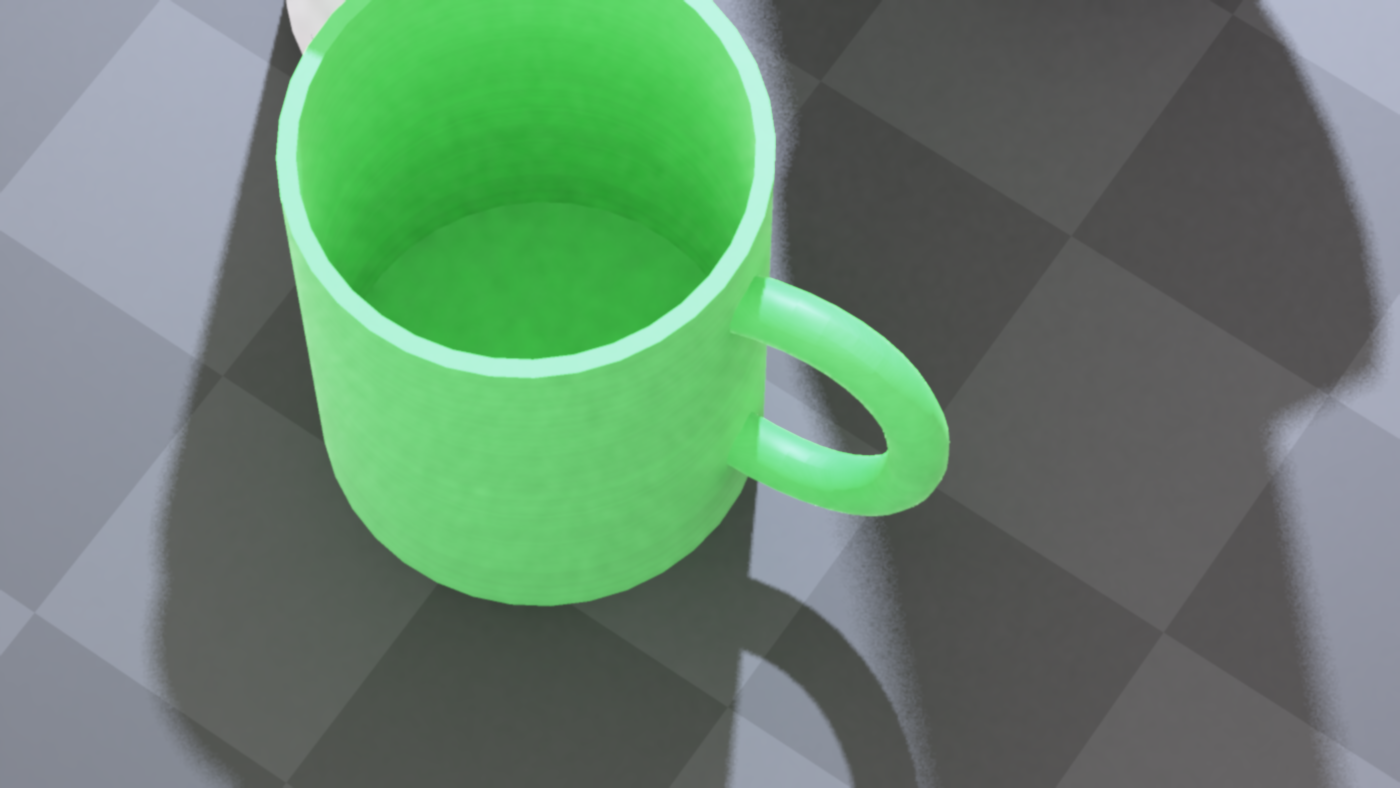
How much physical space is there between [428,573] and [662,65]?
0.102 meters

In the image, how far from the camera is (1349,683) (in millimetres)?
823

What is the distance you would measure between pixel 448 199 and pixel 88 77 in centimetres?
7.4

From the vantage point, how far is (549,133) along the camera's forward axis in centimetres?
82.7

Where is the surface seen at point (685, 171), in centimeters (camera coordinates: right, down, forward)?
(-0.2, -3.8, 81.8)

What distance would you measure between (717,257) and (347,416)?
81 mm

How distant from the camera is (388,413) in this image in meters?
0.767

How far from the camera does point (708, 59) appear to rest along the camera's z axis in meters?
0.770

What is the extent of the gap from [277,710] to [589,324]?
0.088m

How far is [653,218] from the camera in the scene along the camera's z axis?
84.6 centimetres

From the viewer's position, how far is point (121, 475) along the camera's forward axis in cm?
83.7

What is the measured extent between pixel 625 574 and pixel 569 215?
2.76 inches

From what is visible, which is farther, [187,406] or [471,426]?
[187,406]

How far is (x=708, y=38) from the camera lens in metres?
0.763

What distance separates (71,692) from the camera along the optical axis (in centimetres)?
82.2

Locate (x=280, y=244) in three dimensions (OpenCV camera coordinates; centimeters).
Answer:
(-7.4, -2.7, 85.4)

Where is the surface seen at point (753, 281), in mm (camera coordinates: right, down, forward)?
(8, -18, 758)

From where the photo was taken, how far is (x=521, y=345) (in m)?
0.842

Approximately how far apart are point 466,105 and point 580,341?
0.053 m
